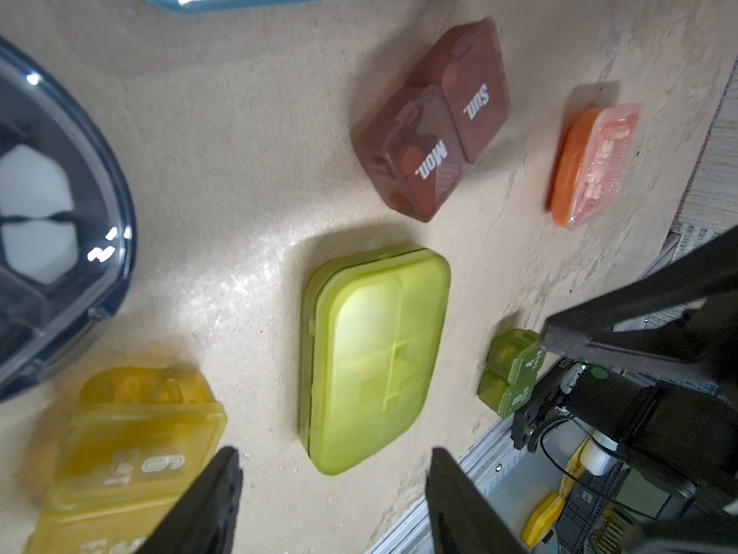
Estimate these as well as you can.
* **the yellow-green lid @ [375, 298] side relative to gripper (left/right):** right
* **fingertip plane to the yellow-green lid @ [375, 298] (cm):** 5
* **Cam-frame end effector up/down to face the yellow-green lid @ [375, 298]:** up
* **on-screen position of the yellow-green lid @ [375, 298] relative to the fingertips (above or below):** above
